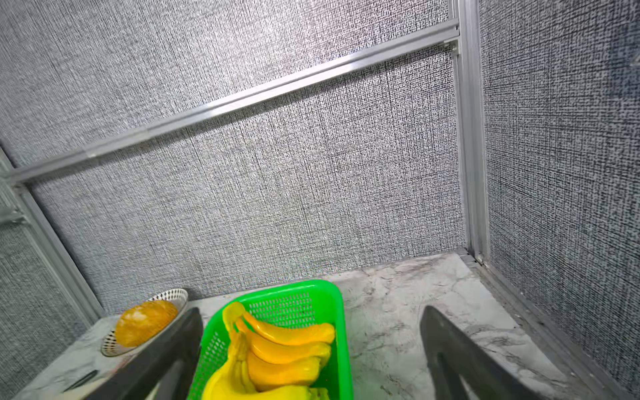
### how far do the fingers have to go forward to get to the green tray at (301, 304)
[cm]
In the gripper's forward direction, the gap from the tips to the green tray at (301, 304) measures 25.3 centimeters.

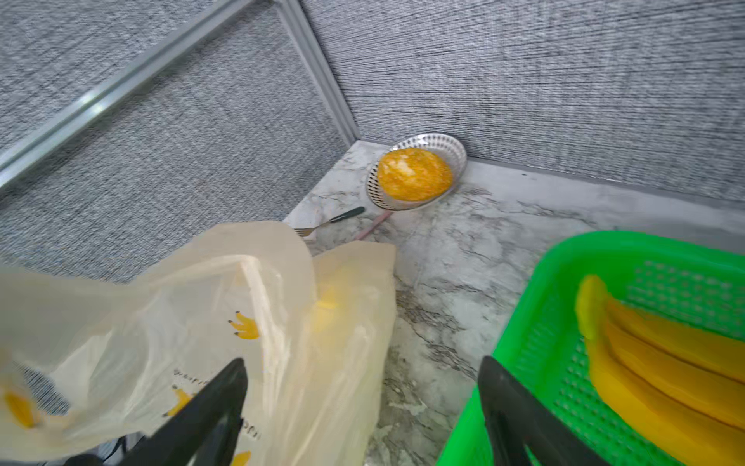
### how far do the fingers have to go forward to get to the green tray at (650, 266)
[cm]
In the gripper's forward direction, the gap from the tips to the green tray at (650, 266) measures 13.9 centimeters.

